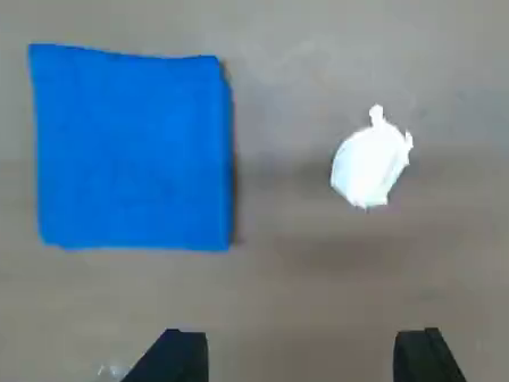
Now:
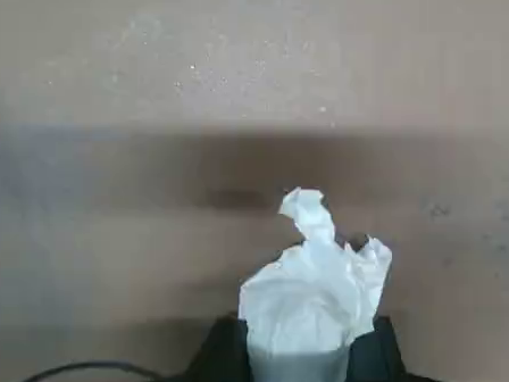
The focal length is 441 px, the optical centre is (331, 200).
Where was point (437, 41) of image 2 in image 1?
[419, 44]
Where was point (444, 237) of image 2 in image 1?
[426, 124]
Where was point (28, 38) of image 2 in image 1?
[268, 53]
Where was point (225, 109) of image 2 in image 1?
[338, 76]
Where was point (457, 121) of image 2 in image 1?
[429, 76]
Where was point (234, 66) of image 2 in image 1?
[341, 59]
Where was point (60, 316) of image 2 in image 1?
[276, 159]
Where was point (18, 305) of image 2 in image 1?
[261, 154]
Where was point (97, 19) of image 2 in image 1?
[291, 45]
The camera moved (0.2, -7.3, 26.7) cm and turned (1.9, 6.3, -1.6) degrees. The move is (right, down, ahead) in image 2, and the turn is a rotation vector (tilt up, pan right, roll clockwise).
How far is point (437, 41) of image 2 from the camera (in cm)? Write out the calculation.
Match in image 1: (419, 44)
Lens distortion: small
Without the rotation = (419, 44) rotated by (-1.9, -6.3, 1.6) degrees = (373, 64)
Shift in x = 373 - 437 = -64 px
Pixels from centre = 373 - 331 = 42 px
Depth = (focal length * move right - pixels from centre * move ahead) / shift = (441 * 0.2 - 42 * 26.7) / (-64) = (88.2 - 1121.4) / (-64) = -1033.2 / (-64) = 16.1 cm
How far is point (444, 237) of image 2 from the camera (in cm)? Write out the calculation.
Match in image 1: (426, 124)
Lens distortion: small
Without the rotation = (426, 124) rotated by (-1.9, -6.3, 1.6) degrees = (378, 142)
Shift in y = 142 - 237 = -95 px
Pixels from centre = 142 - 200 = -58 px
Depth = (focal length * move down - pixels from centre * move ahead) / shift = (441 * (-7.3) - (-58) * 26.7) / (-95) = (-3219.3 - (-1548.6)) / (-95) = -1670.7 / (-95) = 17.6 cm
